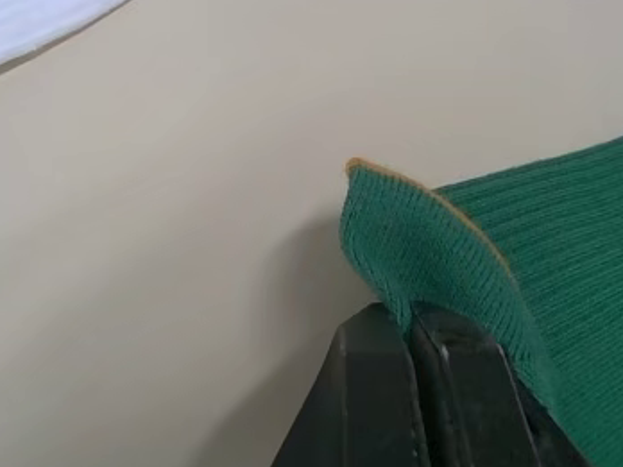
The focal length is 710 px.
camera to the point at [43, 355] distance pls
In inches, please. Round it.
~5 in.

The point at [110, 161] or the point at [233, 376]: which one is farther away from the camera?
The point at [110, 161].

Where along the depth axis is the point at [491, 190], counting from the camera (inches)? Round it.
~5 in.

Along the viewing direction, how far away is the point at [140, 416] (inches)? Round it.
~5 in.

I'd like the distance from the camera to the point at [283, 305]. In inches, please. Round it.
~5 in.

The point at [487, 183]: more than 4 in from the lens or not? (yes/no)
Yes.

